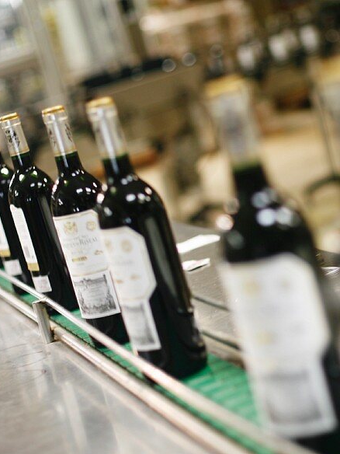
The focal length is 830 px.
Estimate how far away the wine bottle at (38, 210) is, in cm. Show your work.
Edges: (15, 112), (52, 299)
Real span ≈ 32.1 cm
Span in pixels = √((52 - 15)² + (299 - 112)²) = 191 px
Depth = focal length · real span / span in pixels = 830 · 32.1 / 191 = 139.5 cm
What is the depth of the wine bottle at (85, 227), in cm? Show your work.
Edges: (60, 106), (100, 332)
Real span ≈ 32.1 cm
Span in pixels = √((100 - 60)² + (332 - 106)²) = 230 px
Depth = focal length · real span / span in pixels = 830 · 32.1 / 230 = 115.8 cm
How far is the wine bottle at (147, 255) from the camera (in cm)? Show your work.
Edges: (99, 97), (177, 379)
Real span ≈ 33.4 cm
Span in pixels = √((177 - 99)² + (379 - 97)²) = 293 px
Depth = focal length · real span / span in pixels = 830 · 33.4 / 293 = 94.6 cm
